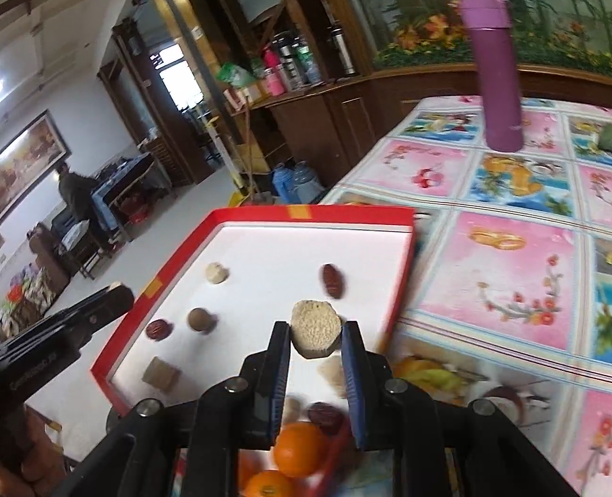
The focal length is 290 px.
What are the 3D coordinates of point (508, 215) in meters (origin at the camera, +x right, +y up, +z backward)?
(0.199, 0.035, -0.234)

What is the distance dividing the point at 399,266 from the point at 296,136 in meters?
1.560

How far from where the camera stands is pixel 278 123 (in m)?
1.642

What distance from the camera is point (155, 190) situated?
387.2 cm

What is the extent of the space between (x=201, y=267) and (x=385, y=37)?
1389 millimetres

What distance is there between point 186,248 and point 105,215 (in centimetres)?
329.7

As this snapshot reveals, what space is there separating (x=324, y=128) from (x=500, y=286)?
4.697ft

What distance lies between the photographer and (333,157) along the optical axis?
157.4 cm

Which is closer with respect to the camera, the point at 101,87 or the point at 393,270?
the point at 393,270

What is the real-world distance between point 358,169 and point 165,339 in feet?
1.048

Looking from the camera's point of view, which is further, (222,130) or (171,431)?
(222,130)

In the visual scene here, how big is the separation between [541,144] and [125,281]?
288.0 cm

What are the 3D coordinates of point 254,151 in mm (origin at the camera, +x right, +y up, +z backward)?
(-384, 729, -2067)

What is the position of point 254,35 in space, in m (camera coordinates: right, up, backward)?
(-0.397, 1.621, -1.742)

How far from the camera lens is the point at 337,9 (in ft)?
3.422

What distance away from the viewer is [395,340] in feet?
0.638

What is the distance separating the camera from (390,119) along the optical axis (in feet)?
4.380

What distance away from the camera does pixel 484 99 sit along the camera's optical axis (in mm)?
296

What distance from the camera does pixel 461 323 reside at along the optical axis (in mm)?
181

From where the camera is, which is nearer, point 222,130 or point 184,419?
point 184,419

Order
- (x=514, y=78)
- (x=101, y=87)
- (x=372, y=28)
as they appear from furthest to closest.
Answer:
(x=101, y=87) → (x=372, y=28) → (x=514, y=78)

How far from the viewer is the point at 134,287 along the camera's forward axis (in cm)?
214.5

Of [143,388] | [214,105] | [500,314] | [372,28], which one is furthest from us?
[214,105]
